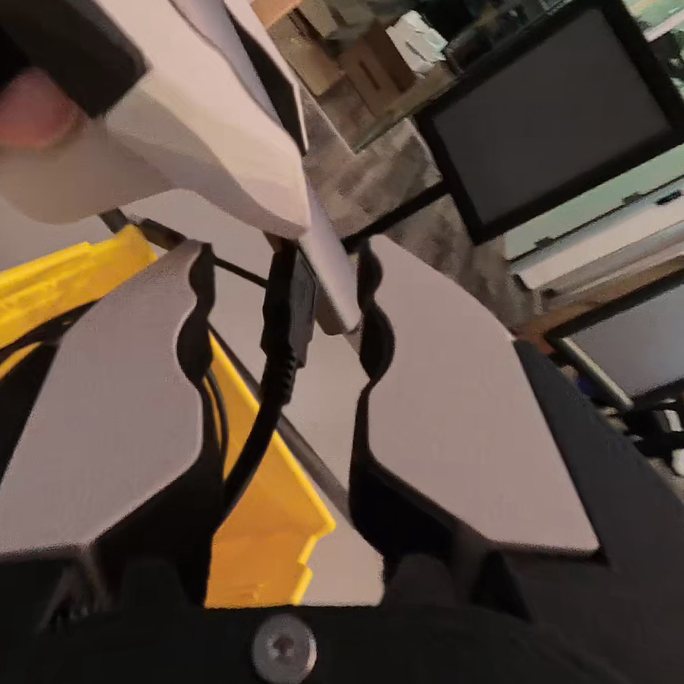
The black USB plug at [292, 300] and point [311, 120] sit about 104.1 inches from each other.
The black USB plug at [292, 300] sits 5.2 inches from the camera.
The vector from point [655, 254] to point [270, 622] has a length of 193.4 inches.
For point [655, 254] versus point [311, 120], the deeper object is point [655, 254].
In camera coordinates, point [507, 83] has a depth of 30.7 inches.
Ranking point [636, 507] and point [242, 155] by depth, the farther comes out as point [242, 155].
